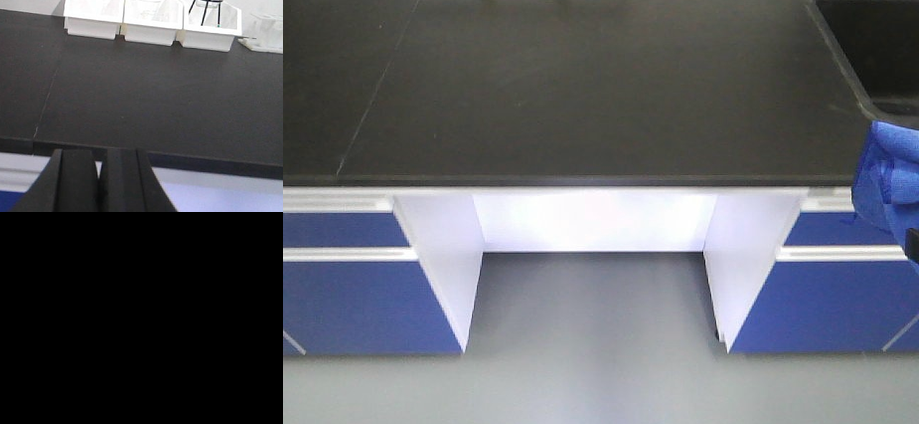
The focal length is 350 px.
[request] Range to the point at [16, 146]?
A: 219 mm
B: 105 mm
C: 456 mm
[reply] C
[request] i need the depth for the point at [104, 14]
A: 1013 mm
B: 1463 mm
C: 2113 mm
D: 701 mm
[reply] A
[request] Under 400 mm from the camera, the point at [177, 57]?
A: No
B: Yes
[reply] A
